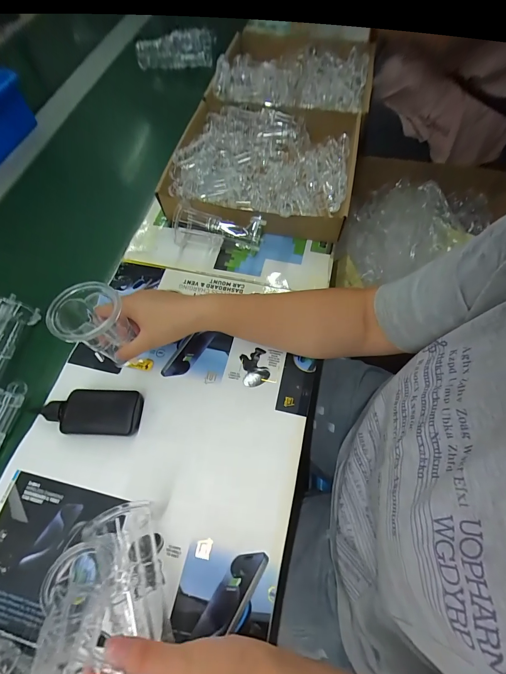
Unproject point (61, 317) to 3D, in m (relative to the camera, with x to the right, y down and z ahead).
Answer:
(-0.195, -0.020, 0.310)

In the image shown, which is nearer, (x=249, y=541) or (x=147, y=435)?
(x=249, y=541)

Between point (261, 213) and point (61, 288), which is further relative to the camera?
point (61, 288)

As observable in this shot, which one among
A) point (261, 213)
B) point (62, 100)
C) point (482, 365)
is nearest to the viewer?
point (482, 365)

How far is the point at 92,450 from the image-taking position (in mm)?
372

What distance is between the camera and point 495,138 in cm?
72.0

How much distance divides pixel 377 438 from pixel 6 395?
0.47m

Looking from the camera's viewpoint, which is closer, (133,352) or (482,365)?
(482,365)

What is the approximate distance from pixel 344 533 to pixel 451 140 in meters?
0.82

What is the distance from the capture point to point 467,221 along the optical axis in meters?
0.73

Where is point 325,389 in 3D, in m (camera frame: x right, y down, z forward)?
(0.126, 0.091, 0.530)

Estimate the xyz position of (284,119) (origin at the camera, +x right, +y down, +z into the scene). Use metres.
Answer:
(0.057, -0.397, 0.557)

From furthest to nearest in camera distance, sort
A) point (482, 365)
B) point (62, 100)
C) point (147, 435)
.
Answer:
1. point (62, 100)
2. point (147, 435)
3. point (482, 365)

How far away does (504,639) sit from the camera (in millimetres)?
173

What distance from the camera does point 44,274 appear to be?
1.40 m

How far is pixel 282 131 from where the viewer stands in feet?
1.86

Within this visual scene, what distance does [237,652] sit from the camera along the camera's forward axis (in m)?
0.24

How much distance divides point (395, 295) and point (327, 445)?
0.31 m

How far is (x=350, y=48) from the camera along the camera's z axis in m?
0.64

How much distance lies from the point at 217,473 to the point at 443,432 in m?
0.24

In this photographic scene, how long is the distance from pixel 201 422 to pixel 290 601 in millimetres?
262

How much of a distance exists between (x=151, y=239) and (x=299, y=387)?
0.35 metres

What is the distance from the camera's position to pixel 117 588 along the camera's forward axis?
298 mm
